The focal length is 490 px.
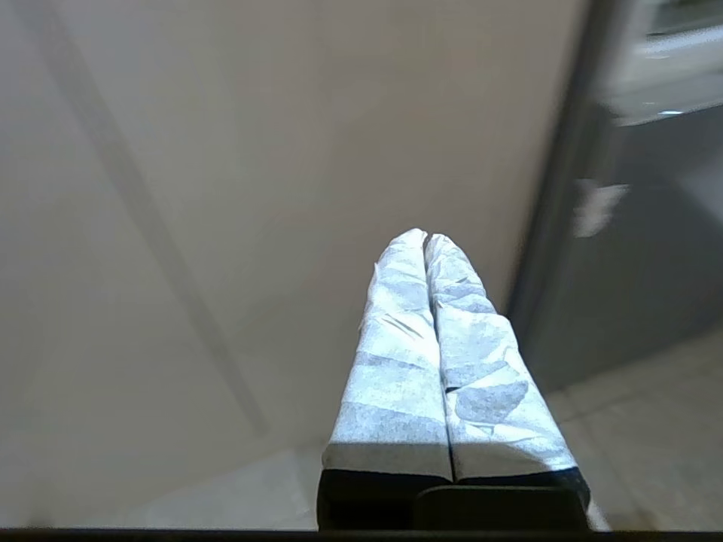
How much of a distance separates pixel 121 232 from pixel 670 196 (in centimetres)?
74.9

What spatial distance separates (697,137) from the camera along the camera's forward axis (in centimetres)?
63.6

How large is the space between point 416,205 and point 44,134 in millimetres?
429

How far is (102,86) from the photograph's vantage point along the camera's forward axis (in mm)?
449

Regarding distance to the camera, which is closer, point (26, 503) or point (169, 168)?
point (169, 168)

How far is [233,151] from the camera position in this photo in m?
0.54

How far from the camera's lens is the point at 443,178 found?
667mm

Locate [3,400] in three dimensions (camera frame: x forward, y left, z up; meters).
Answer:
(0.732, 0.515, -0.187)

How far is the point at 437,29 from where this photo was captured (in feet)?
1.65

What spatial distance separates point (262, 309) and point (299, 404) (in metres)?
0.36

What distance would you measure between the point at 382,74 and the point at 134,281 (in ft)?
1.29

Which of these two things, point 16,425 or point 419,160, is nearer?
point 419,160

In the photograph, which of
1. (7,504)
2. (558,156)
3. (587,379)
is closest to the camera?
(558,156)

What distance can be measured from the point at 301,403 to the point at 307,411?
0.169 feet

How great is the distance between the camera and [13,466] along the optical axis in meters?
0.88

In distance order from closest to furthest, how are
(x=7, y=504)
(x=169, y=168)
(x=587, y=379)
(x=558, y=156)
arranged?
(x=169, y=168)
(x=558, y=156)
(x=7, y=504)
(x=587, y=379)

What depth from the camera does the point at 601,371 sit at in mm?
1209

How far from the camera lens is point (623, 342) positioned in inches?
43.77

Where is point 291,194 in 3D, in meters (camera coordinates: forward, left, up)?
(0.605, 0.084, 0.093)

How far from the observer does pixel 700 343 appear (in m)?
1.27

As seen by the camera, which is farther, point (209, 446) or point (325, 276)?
point (209, 446)

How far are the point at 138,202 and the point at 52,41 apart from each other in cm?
17.6

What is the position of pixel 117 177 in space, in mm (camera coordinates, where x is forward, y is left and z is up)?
(518, 250, 96)
